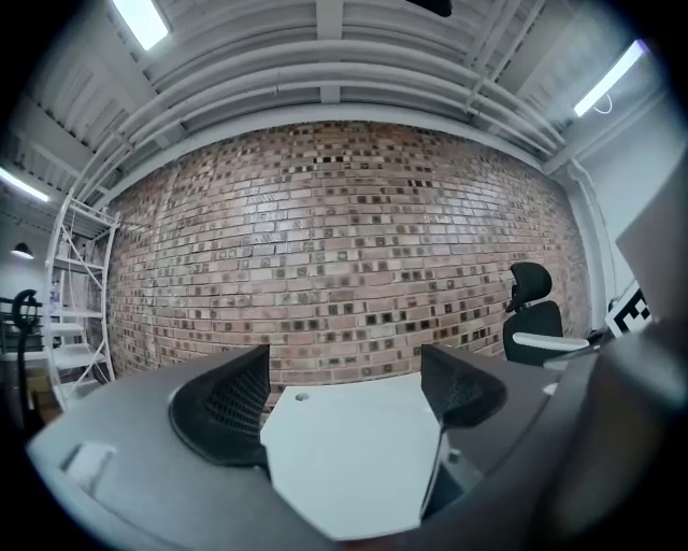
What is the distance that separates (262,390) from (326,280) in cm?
63.5

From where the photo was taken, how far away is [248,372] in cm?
6.2

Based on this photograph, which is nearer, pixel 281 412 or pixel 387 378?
pixel 281 412

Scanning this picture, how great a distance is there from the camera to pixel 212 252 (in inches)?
27.45

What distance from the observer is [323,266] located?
0.715 m

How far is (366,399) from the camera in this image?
499mm

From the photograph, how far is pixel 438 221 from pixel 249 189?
40.99 inches

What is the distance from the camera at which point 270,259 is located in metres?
0.708

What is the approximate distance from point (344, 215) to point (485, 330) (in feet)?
3.207

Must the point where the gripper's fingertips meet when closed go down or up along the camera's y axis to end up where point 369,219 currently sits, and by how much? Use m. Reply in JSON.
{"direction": "up", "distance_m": 0.311}

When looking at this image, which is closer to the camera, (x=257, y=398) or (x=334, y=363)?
(x=257, y=398)

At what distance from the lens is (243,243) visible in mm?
713

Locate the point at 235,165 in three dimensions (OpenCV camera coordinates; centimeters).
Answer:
(-68.6, -66.7, 79.0)

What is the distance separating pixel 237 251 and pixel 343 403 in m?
0.807

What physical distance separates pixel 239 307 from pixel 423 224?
989 millimetres

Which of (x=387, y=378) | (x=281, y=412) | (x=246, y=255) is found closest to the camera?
(x=281, y=412)

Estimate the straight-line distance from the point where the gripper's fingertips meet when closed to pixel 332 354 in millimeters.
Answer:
628

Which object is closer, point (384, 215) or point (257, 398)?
point (257, 398)

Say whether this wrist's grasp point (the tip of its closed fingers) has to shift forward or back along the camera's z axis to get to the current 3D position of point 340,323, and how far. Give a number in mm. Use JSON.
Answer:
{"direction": "forward", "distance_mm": 568}

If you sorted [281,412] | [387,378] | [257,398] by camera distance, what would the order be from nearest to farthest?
[257,398], [281,412], [387,378]

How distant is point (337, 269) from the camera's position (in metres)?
0.716

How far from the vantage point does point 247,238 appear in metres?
0.719

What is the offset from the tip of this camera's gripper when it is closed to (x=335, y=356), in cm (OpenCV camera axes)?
(-5.0, 31.5, 54.3)

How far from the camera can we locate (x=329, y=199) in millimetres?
771

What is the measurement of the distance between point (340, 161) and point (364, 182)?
0.198 metres

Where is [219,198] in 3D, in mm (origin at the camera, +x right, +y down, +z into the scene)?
(-725, -422, 748)

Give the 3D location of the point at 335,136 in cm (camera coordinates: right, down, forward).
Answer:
(-6.2, -86.3, 85.2)
